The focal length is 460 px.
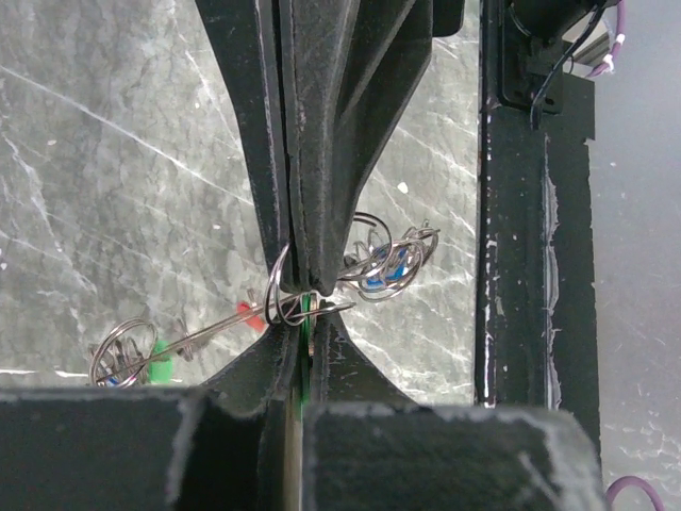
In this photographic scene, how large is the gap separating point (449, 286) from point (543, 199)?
0.439 ft

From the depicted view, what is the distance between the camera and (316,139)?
0.292 feet

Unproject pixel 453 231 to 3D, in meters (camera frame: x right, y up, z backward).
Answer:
(0.101, 0.021, -0.409)

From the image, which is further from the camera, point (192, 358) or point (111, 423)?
point (192, 358)

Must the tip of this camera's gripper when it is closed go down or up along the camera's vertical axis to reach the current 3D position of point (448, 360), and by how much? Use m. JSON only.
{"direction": "down", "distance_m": 0.070}

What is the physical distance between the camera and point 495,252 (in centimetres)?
41.7

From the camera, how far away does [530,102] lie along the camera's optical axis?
0.445 m

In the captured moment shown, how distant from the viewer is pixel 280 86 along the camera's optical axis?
0.286ft

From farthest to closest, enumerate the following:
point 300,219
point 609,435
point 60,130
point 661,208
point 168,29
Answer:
point 661,208
point 609,435
point 168,29
point 60,130
point 300,219

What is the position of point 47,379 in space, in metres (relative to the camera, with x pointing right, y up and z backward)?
(-0.197, -0.084, -0.303)

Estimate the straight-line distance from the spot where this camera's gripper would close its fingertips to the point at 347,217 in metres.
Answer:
0.049

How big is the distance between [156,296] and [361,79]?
27.8 cm

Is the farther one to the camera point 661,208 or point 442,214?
point 661,208

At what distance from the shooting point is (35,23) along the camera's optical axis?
13.30 inches

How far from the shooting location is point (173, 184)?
13.68 inches

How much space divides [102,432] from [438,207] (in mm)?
394

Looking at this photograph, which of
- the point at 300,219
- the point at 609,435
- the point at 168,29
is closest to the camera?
the point at 300,219

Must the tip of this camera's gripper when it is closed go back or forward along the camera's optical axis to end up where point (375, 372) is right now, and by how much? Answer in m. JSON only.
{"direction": "back", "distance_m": 0.059}

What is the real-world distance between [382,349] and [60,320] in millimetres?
238

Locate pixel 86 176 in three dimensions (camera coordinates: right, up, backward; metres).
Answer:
(-0.185, 0.058, -0.331)

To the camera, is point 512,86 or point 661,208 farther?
point 661,208

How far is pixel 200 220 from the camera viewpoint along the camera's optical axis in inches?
13.71

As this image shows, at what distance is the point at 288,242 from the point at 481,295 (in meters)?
0.341

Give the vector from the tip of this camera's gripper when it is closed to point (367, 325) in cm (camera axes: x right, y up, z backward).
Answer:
(3.1, -3.8, -22.4)

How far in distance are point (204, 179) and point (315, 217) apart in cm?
28.2

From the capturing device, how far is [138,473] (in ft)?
0.100

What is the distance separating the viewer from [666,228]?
47.8 centimetres
